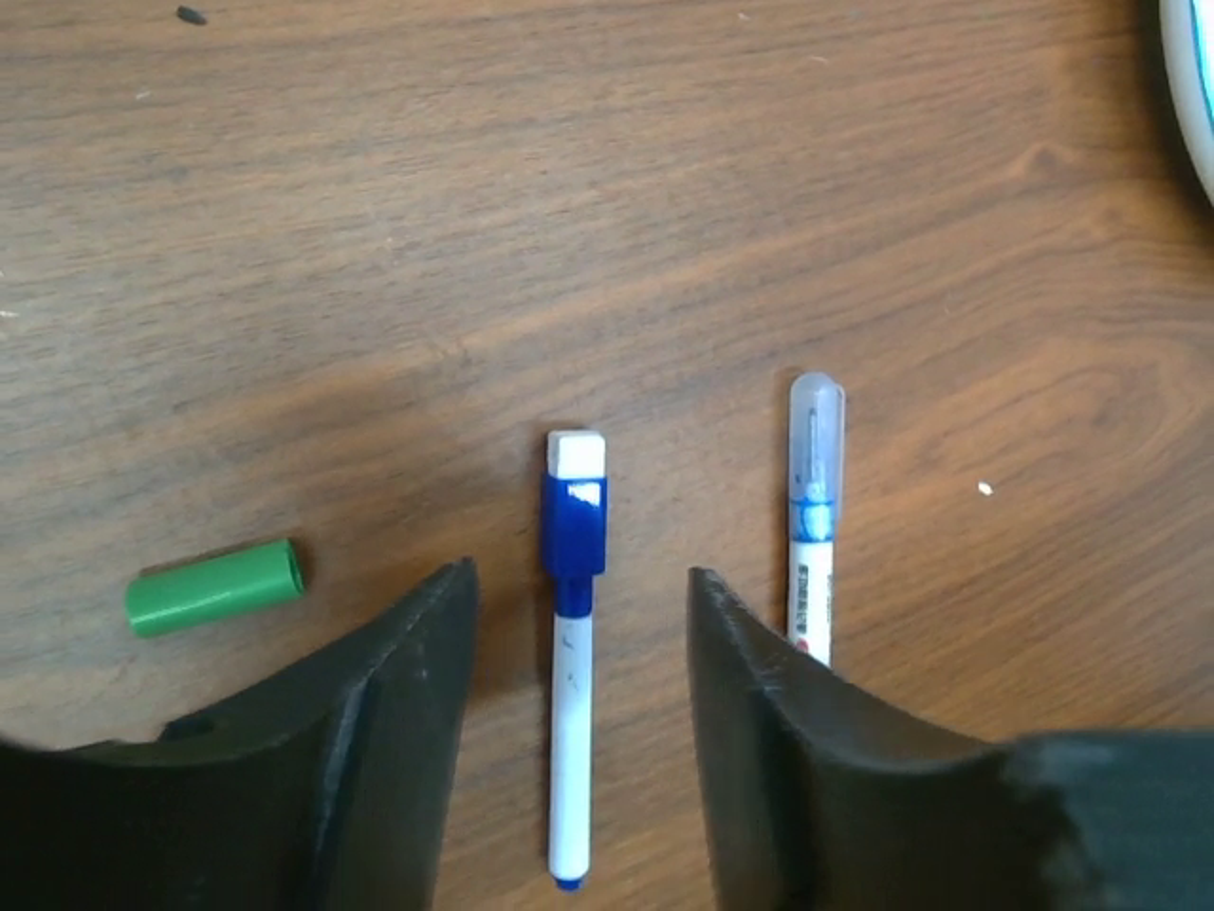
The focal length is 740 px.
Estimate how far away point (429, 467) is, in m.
0.164
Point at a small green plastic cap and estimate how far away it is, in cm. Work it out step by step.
Position in the image: (258, 577)
Opposite edges: (204, 560), (220, 616)
Apparent size = √((220 − 204)² + (616 − 560)²) = 58 px
Actual size ≈ 1.2 cm
Depth = focal length × actual size ÷ apparent size = 740 × 1.2 ÷ 58 = 15.3 cm
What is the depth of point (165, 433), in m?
0.145
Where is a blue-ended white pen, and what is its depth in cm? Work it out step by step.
Position in the image: (816, 409)
Opposite edges: (790, 517), (838, 518)
Apparent size = √((838 − 790)² + (518 − 517)²) = 48 px
Actual size ≈ 1.2 cm
Depth = focal length × actual size ÷ apparent size = 740 × 1.2 ÷ 48 = 18.5 cm
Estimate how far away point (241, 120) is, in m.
0.143
